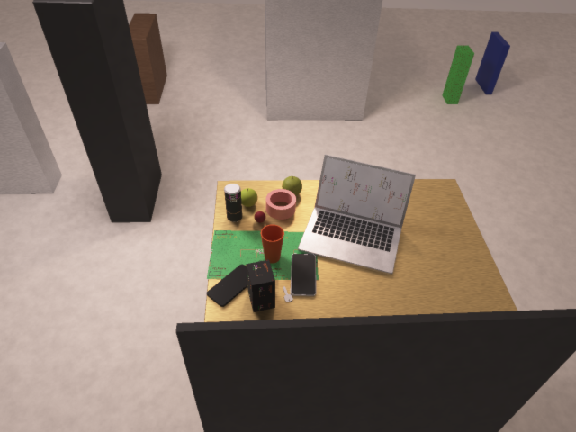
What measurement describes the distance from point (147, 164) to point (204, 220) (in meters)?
0.470

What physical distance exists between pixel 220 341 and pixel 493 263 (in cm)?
95.1

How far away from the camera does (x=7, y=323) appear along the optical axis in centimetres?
226.1

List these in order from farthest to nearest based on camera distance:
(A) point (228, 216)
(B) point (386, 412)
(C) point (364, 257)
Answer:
(A) point (228, 216) > (C) point (364, 257) > (B) point (386, 412)

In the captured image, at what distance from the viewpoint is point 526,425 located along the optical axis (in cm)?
195.3

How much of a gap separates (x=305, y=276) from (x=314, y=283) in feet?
0.116

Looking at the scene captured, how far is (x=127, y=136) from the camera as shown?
7.622 feet

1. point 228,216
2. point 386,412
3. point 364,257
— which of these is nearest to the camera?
point 386,412

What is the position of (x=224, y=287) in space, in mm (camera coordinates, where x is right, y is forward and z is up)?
(-187, 1337, -211)

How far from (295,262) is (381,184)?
39.1 centimetres

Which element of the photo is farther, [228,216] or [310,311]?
[228,216]

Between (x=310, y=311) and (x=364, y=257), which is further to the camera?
(x=364, y=257)

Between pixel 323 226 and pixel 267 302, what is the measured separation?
36.8 cm

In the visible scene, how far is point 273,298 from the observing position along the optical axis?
1.265 metres

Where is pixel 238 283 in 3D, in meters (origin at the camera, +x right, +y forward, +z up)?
(-0.148, 1.350, -0.200)

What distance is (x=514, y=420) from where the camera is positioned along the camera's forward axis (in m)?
1.966

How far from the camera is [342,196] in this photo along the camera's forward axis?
1.547 meters

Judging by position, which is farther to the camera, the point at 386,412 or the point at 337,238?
the point at 337,238

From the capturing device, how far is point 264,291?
1229mm

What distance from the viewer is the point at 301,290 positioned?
1.336 metres

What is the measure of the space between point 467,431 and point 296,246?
32.19 inches

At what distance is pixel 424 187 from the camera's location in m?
1.695

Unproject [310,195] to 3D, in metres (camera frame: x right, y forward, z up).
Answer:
(0.081, 1.645, 0.073)
